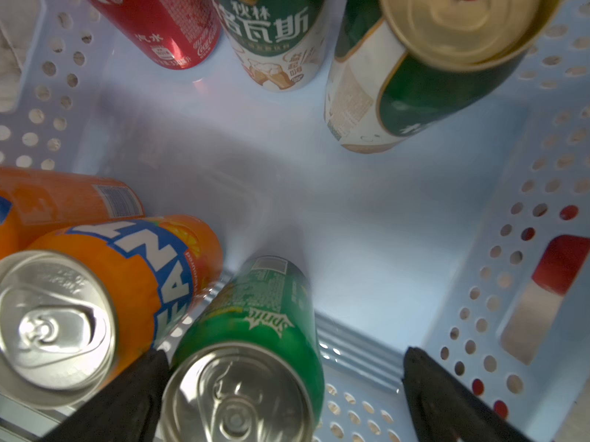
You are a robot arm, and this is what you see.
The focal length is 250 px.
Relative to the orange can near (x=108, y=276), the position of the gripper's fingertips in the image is lower.
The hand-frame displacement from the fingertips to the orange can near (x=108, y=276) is 64 mm left, 31 mm up and 8 mm forward.
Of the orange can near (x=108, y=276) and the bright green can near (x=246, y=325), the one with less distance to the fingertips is the bright green can.
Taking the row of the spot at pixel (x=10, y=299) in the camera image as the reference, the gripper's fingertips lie below it.
